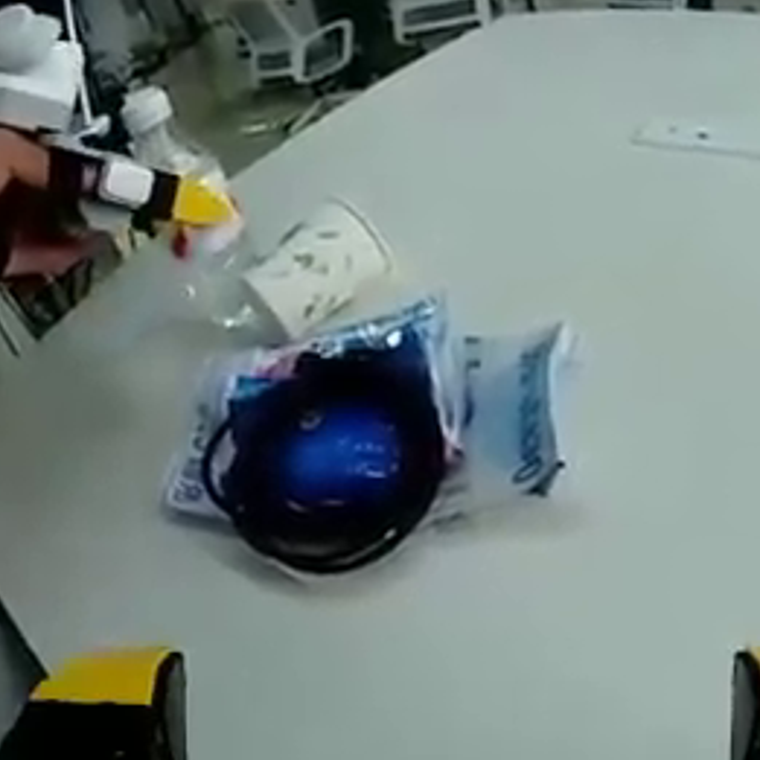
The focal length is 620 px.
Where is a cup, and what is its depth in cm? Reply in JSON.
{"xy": [333, 254], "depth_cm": 36.3}
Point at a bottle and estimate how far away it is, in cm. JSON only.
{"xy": [211, 254], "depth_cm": 38.0}
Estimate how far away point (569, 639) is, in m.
0.21
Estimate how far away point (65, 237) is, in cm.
30.8
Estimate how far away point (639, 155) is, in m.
0.46
